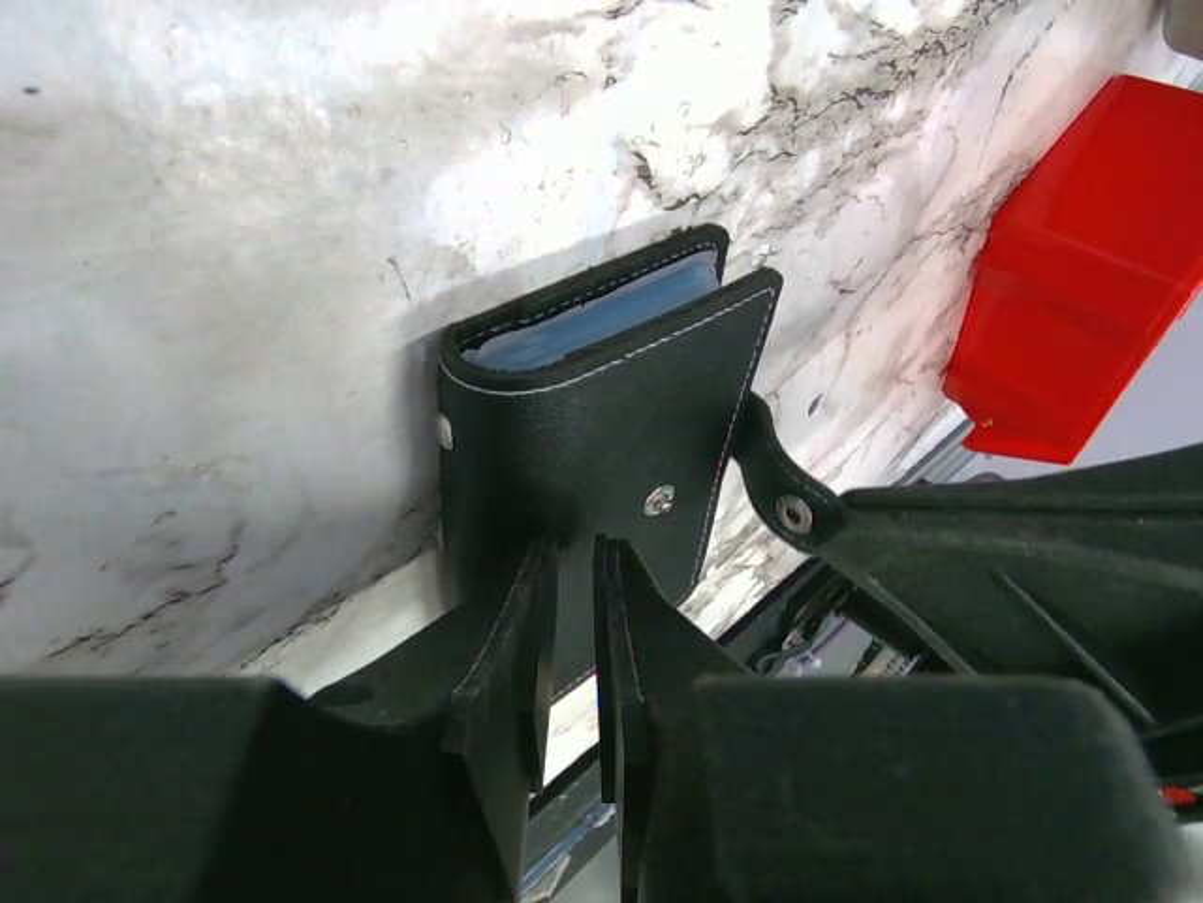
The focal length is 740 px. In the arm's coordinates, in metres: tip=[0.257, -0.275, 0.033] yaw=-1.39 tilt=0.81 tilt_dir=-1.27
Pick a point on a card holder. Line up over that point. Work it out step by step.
Card holder: at (591, 394)
Where the gripper would land: (566, 547)
Error right in the image ≈ 0.005 m
Error up in the image ≈ 0.039 m
Image right, in the arm's axes = (cos(yaw), sin(yaw)) = (cos(-1.39), sin(-1.39)) = (0.180, -0.984)
Image up, in the arm's axes = (-sin(yaw), cos(yaw)) = (0.984, 0.180)
Move = error right × image right + error up × image up = 0.005 × (0.180, -0.984) + 0.039 × (0.984, 0.180) = (0.039, 0.002) m
Target = tip + move = (0.257, -0.275) + (0.039, 0.002) = (0.296, -0.273) m
Length of the move = √(0.039² + 0.002²) = 0.039 m
Lined up before moving (within 0.02 m)? 0.039 ≥ 0.02, so no
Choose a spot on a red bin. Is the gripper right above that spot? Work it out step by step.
Red bin: at (1093, 254)
Where the gripper would land: (566, 547)
Error right in the image ≈ 0.268 m
Error up in the image ≈ -0.033 m, after correcting for the viewing angle (in raw pixels, the point is above the landing spot)
Image right, in the arm's axes = (cos(yaw), sin(yaw)) = (cos(-1.39), sin(-1.39)) = (0.180, -0.984)
Image up, in the arm's axes = (-sin(yaw), cos(yaw)) = (0.984, 0.180)
Move = error right × image right + error up × image up = 0.268 × (0.180, -0.984) + (-0.033) × (0.984, 0.180) = (0.016, -0.270) m
Target = tip + move = (0.257, -0.275) + (0.016, -0.270) = (0.273, -0.545) m
Length of the move = √(0.016² + (-0.270)²) = 0.270 m
Lined up (within 0.02 m)? 0.270 ≥ 0.02, so no
